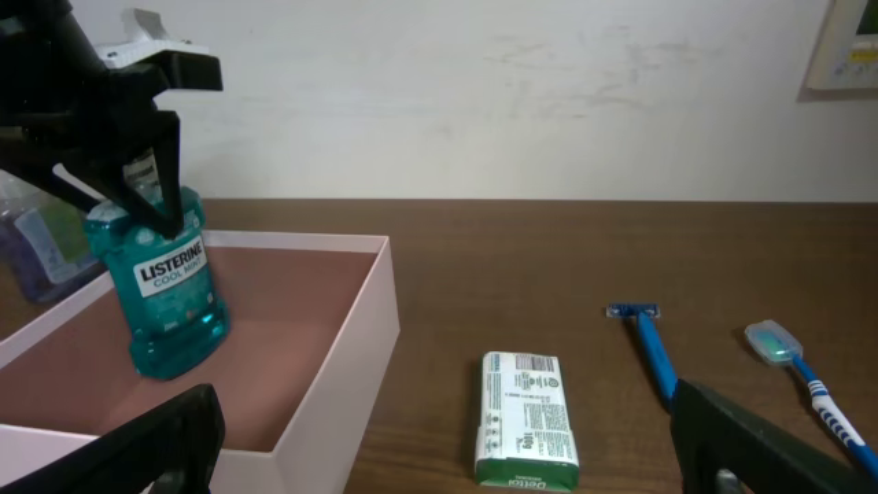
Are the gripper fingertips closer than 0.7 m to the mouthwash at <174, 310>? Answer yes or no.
yes

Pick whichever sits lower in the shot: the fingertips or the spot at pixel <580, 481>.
the spot at pixel <580, 481>

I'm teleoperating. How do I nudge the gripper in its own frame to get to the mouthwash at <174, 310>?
0.186 m left, 0.102 m down, 0.194 m forward

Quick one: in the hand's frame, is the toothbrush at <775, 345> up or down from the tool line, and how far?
0.133 m down

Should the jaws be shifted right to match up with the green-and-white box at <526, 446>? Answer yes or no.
yes

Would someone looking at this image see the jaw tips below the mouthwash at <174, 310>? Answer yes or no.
yes

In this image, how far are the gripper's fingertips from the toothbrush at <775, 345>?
0.347 m

